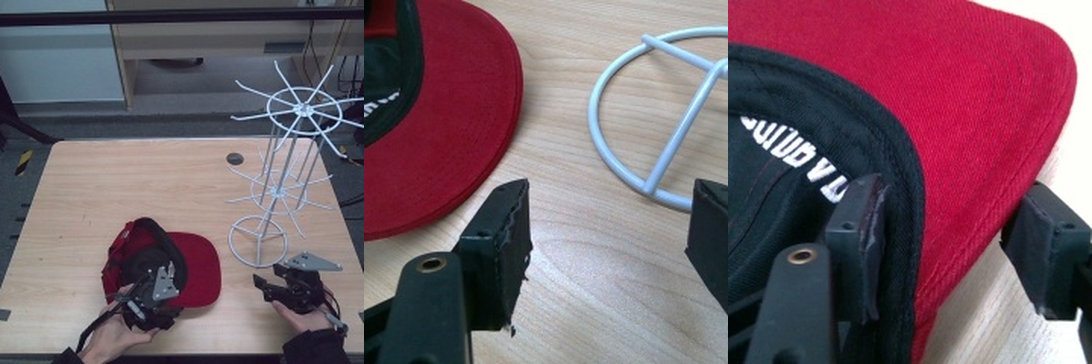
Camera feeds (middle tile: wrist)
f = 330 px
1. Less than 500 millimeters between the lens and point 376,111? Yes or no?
Yes
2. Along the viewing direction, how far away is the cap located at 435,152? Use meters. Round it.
0.19 meters
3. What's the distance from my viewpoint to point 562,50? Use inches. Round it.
9 inches
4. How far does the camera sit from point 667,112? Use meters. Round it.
0.17 meters
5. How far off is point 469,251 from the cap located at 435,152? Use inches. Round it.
5 inches
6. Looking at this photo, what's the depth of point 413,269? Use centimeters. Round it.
7 centimeters
